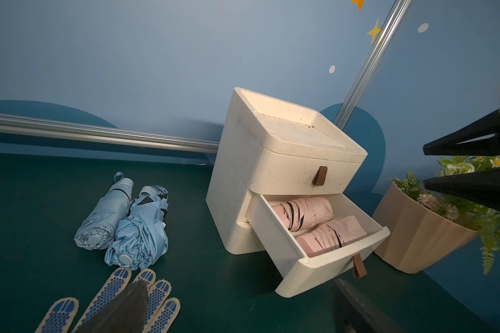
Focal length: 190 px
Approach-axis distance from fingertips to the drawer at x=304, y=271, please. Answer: Around 0.107 metres to go.
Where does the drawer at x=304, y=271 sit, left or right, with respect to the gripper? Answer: For the drawer at x=304, y=271, it's right.
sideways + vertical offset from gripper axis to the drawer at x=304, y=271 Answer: The gripper should go 0.084 metres to the right and 0.126 metres down.
